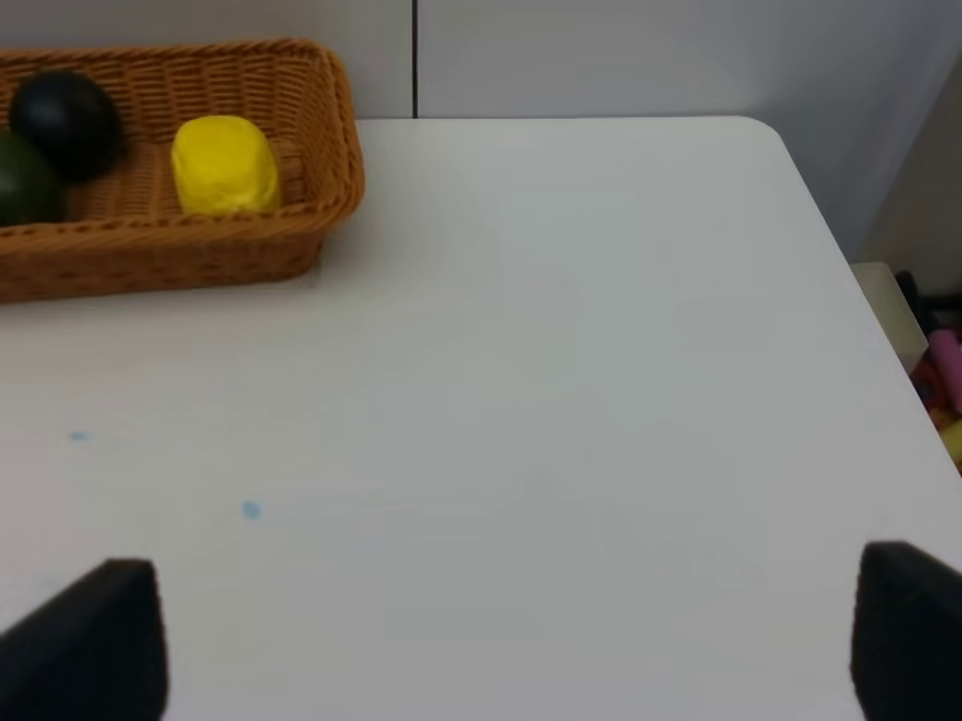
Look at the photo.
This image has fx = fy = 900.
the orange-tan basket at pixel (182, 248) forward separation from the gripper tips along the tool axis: 15.2 inches.
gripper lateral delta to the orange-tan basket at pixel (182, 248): Left 6.5 inches.
